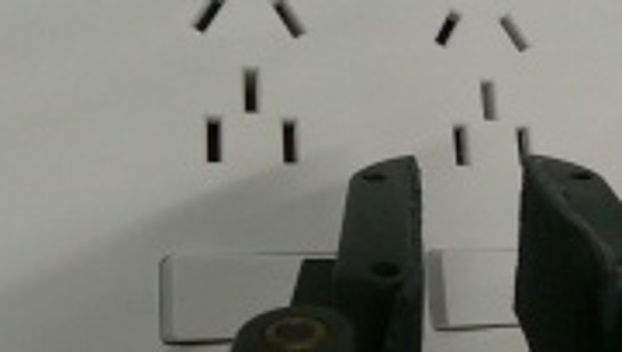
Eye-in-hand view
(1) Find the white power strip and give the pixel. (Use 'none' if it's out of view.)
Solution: <430, 8>
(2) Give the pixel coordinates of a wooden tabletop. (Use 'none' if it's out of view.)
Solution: none
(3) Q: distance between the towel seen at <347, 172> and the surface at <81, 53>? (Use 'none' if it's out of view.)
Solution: none
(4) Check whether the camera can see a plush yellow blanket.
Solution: no
